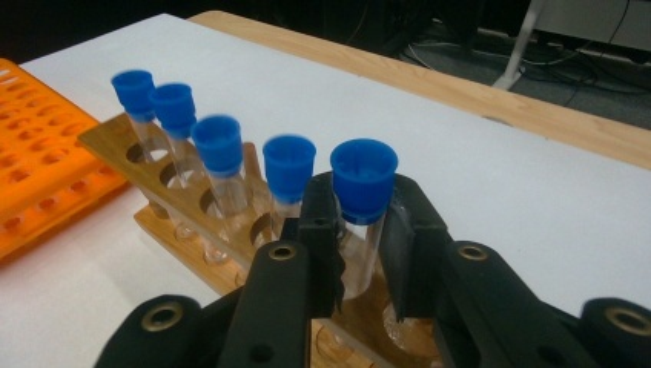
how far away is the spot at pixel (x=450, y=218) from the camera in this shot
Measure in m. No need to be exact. 0.24 metres.
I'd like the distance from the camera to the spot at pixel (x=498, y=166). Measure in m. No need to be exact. 0.27 metres.
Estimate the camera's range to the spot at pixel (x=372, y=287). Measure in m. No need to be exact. 0.09 metres.
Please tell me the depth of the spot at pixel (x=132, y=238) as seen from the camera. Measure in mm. 238 millimetres.
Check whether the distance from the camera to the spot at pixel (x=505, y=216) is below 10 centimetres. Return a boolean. False
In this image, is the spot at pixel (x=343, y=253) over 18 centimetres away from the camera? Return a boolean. False
